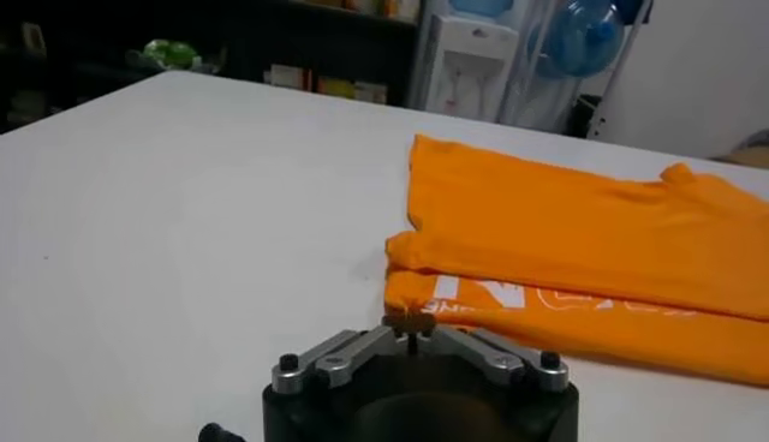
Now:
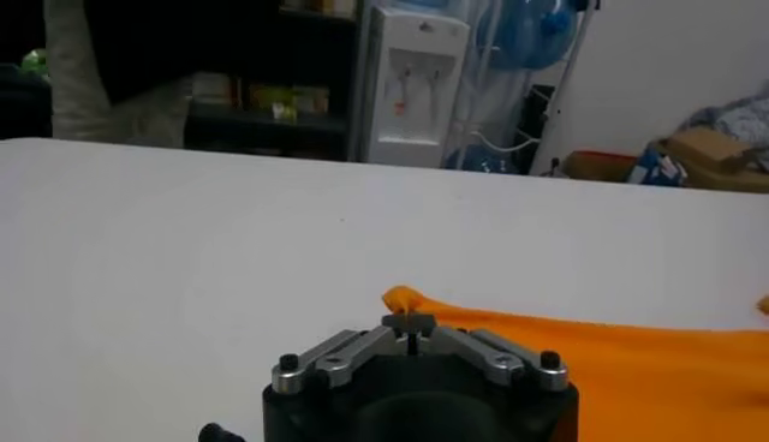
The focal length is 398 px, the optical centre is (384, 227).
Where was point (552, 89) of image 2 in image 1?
[599, 99]
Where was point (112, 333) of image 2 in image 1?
[247, 157]
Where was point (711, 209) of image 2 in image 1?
[693, 169]
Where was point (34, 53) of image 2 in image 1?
[153, 42]
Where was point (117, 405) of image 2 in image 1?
[253, 180]
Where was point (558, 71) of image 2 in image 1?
[603, 80]
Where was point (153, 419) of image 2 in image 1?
[272, 187]
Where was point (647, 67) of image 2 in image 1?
[701, 84]
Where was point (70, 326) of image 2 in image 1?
[224, 151]
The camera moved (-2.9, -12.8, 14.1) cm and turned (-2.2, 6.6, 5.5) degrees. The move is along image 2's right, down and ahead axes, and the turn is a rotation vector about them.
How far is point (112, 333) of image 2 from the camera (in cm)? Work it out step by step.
Same point in image 1: (247, 157)
Lens distortion: small
Without the rotation = (247, 157) rotated by (2.2, -6.6, -5.5) degrees = (185, 154)
Disparity in y = 154 - 333 = -179 px
Pixels from centre = 154 - 227 = -73 px
Depth = (focal length * move down - pixels from centre * move ahead) / disparity = (398 * (-12.8) - (-73) * 14.1) / (-179) = (-5094.4 - (-1029.3)) / (-179) = -4065.1 / (-179) = 22.7 cm
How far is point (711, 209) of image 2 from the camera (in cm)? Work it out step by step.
Same point in image 1: (693, 169)
Lens distortion: small
Without the rotation = (693, 169) rotated by (2.2, -6.6, -5.5) degrees = (620, 133)
Disparity in x = 620 - 711 = -91 px
Pixels from centre = 620 - 384 = 236 px
Depth = (focal length * move right - pixels from centre * move ahead) / disparity = (398 * (-2.9) - 236 * 14.1) / (-91) = (-1154.2 - 3327.6) / (-91) = -4481.8 / (-91) = 49.3 cm
